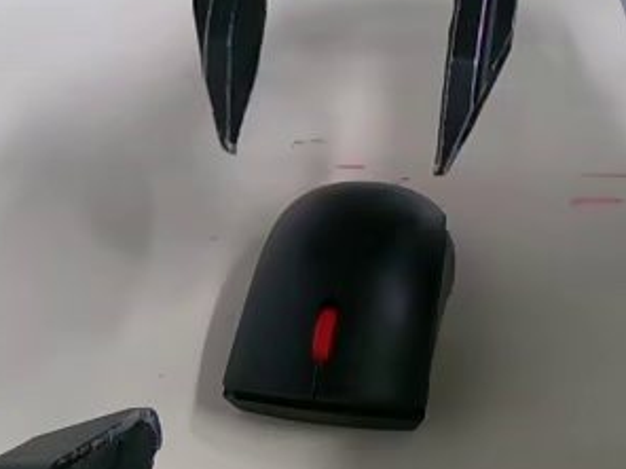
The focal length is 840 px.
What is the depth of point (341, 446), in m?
0.24
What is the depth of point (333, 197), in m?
0.27
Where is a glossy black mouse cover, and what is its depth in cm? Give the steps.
Pixel: (335, 339)
Endpoints: (253, 283), (439, 323)
Apparent size = sqrt((439 - 253)**2 + (323 - 283)**2) = 190 px
True size ~ 5.8 cm
Depth = focal length * true size / apparent size = 840 * 5.8 / 190 = 25.6 cm
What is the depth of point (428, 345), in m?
0.24
